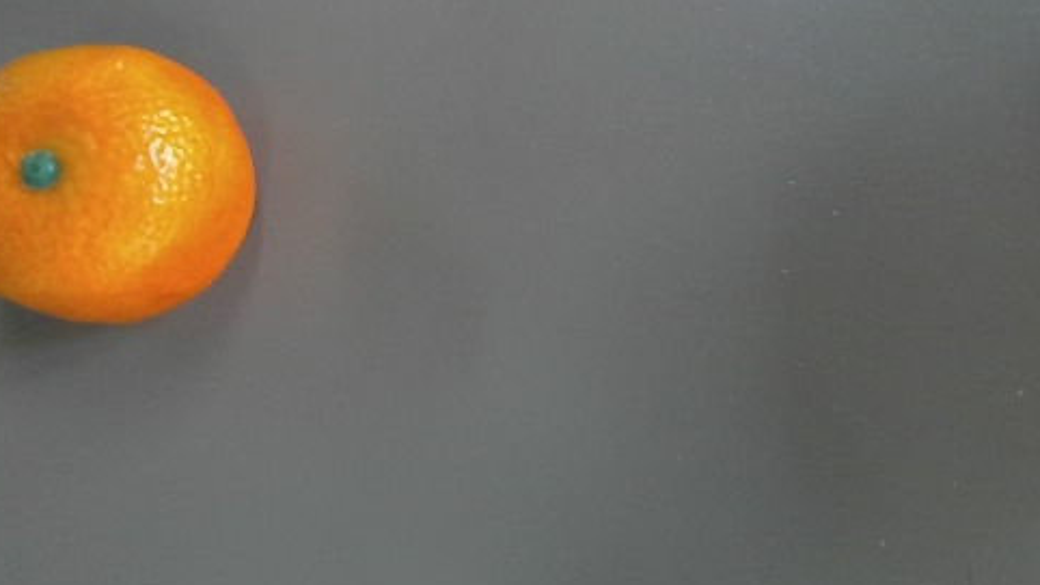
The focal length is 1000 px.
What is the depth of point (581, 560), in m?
0.266
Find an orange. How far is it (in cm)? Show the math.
Position in the image: (96, 182)
Edge pixels: (94, 46), (94, 320)
Size in the image = 320 − 46 = 274 px
Actual size ≈ 6.7 cm
Depth = focal length × actual size / size in the image = 1000 × 6.7 / 274 = 24.5 cm
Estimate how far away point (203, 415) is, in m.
0.277
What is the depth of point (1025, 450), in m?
0.265
